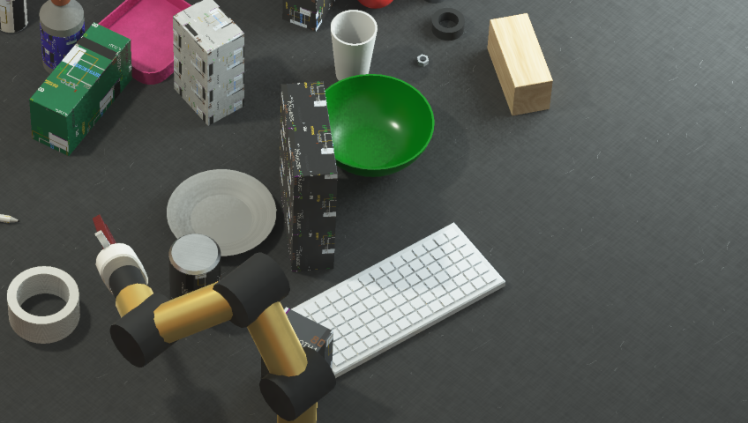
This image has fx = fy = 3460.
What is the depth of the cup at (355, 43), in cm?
527.0
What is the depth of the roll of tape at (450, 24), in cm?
524.2
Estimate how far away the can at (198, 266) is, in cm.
491.3
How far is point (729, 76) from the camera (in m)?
5.296
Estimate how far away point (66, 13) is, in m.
5.159
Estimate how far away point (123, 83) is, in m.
5.228
